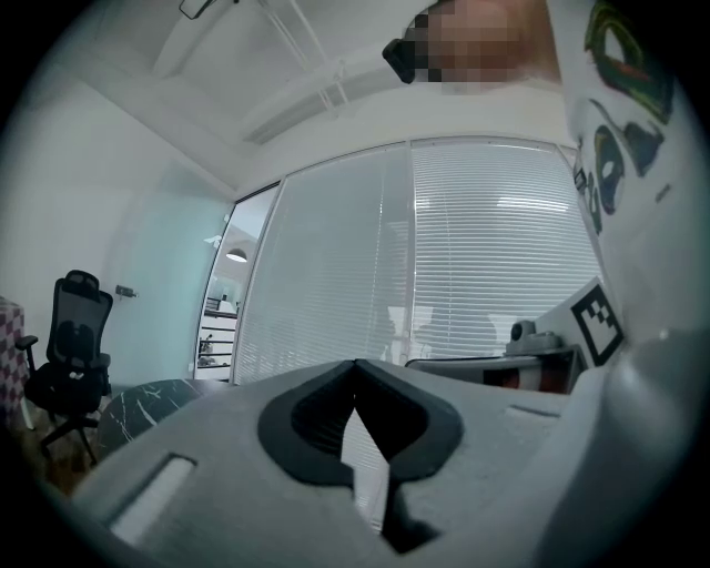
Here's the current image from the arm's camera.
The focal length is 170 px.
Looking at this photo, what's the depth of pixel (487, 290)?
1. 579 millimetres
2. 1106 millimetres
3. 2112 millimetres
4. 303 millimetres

1

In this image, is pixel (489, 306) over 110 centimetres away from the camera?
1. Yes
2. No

2

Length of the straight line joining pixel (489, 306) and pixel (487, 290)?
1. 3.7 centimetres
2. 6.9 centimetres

2

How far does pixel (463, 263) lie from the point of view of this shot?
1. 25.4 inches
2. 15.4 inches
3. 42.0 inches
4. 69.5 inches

1

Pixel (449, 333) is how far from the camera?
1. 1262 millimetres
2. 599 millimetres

2

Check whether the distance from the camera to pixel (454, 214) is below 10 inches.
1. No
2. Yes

1

